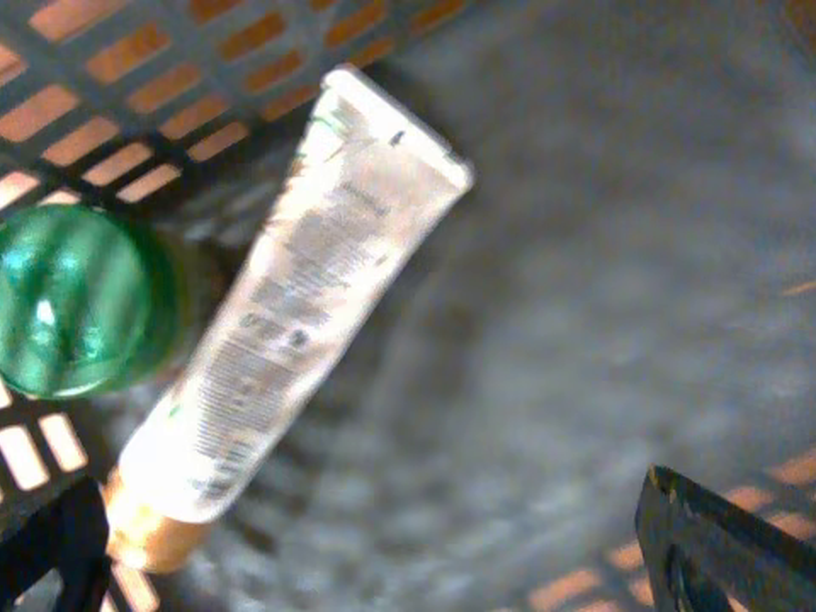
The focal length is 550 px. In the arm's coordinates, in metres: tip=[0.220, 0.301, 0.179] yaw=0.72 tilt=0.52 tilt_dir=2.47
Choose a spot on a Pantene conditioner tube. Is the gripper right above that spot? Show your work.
Pantene conditioner tube: pixel (379, 179)
Going straight down, the gripper lands at: (407, 401)
Gap right in the picture ≈ -0.010 m
Gap up in the picture ≈ 0.091 m
Picture right, in the arm's axes = (cos(yaw), sin(yaw)) = (cos(0.72), sin(0.72)) = (0.752, 0.659)
Picture up, in the arm's axes = (-sin(yaw), cos(yaw)) = (-0.659, 0.752)
Move = gap right * picture right + gap up * picture up = -0.010 * (0.752, 0.659) + 0.091 * (-0.659, 0.752) = (-0.067, 0.062) m
Goal = tip + move = (0.220, 0.301) + (-0.067, 0.062) = (0.153, 0.363) m
Length of the move = sqrt((-0.067)^2 + 0.062^2) = 0.091 m
Lined up (within 0.02 m)? 0.091 >= 0.02, so no
